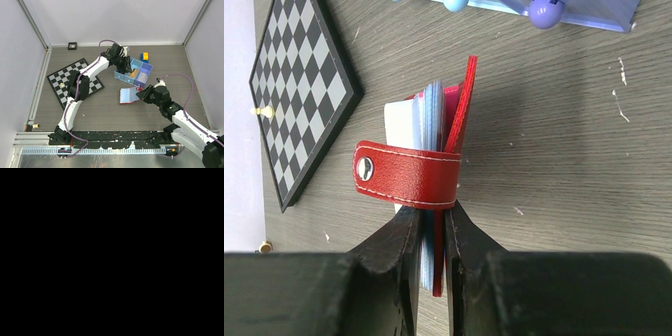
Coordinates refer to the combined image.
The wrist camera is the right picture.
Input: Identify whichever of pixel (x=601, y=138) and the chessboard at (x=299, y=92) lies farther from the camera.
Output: The chessboard at (x=299, y=92)
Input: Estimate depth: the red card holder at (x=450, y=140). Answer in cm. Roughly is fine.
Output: 12 cm
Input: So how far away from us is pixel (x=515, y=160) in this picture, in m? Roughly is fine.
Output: 0.23 m
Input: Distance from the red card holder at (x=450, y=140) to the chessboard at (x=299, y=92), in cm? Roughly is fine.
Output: 41 cm
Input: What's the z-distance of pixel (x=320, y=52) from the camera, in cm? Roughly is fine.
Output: 40 cm
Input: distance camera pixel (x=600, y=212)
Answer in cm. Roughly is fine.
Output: 19 cm
